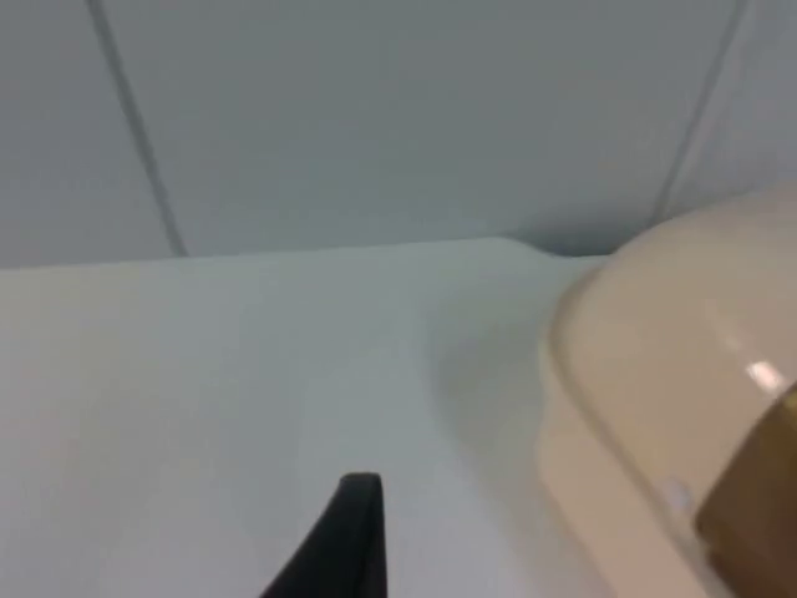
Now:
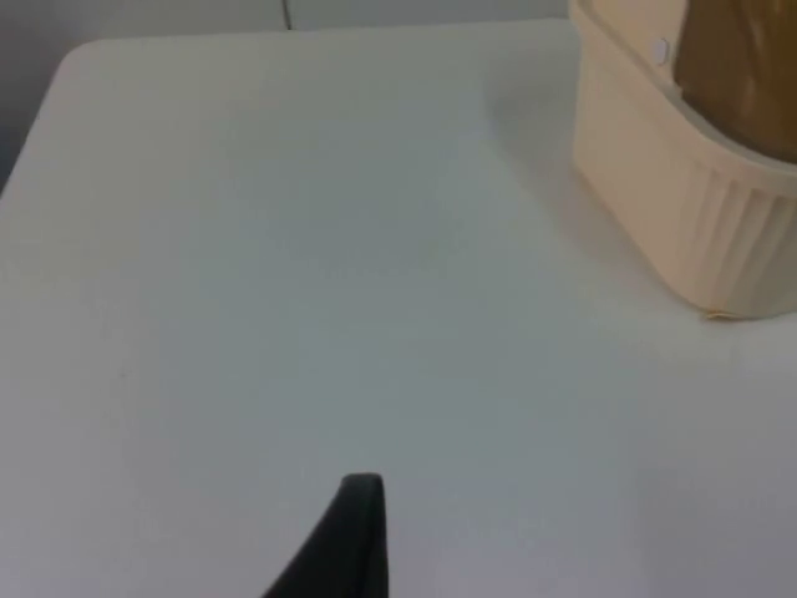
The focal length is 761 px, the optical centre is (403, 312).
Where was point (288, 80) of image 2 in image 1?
[178, 348]
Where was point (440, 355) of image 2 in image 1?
out of view
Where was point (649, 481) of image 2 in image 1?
out of view
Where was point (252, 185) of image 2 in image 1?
[136, 539]
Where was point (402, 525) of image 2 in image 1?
out of view
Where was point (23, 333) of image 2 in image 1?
out of view
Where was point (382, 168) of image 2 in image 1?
[302, 498]
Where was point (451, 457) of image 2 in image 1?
out of view
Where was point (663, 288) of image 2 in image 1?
out of view
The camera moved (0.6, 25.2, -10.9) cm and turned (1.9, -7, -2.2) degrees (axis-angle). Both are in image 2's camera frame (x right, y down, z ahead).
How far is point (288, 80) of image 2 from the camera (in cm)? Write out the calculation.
In image 1: (178, 348)
Lens distortion: small
With the camera's turn undone = (178, 348) rotated by (-1.9, 7, 2.2) degrees = (274, 365)
Shift in y = 365 - 80 = 285 px
Pixels from centre = 365 - 312 = 53 px
Depth = (focal length × move down - pixels from centre × move ahead) / shift = (761 × 25.2 - 53 × (-10.9)) / 285 = (19177.2 - (-577.7)) / 285 = 19754.9 / 285 = 69.3 cm
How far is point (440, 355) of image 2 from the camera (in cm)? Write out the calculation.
In image 1: out of view, so can't triangulate
Depth by eye ≈ 48.4 cm
